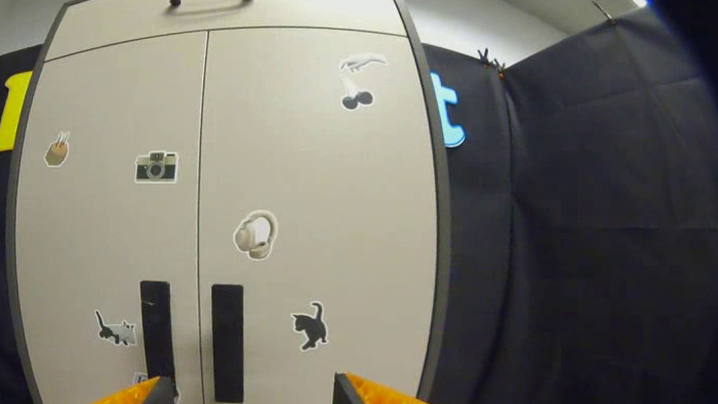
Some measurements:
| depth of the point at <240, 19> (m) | 0.354 |
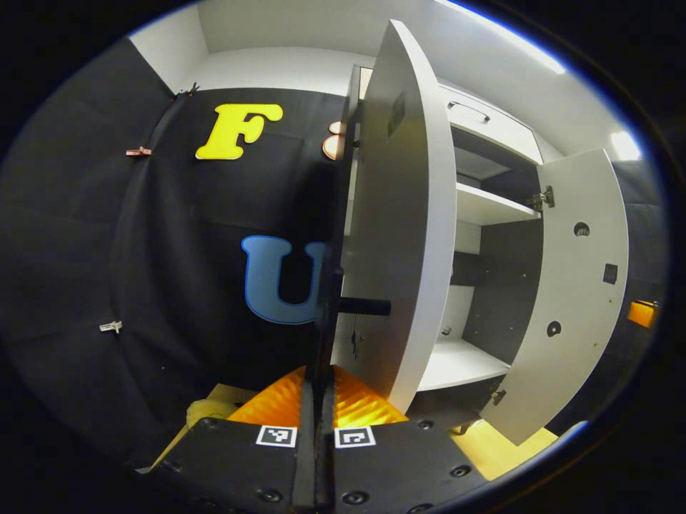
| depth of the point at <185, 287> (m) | 0.575 |
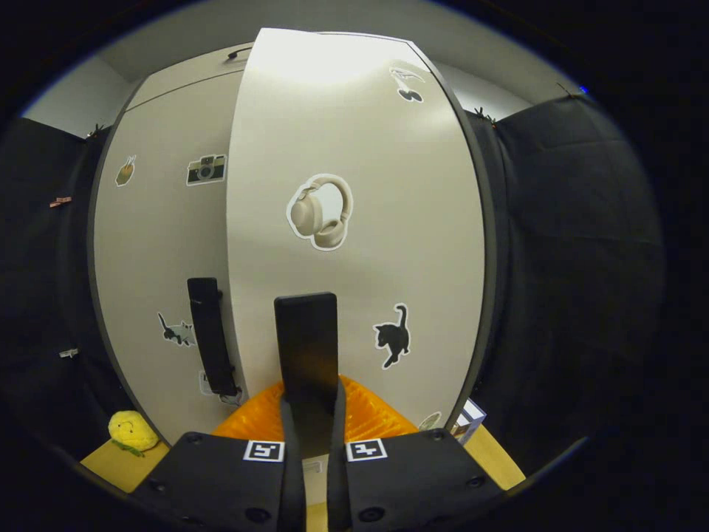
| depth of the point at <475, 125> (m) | 0.255 |
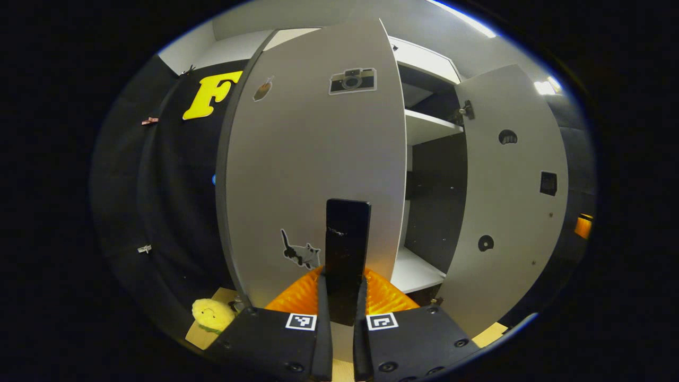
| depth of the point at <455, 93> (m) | 0.284 |
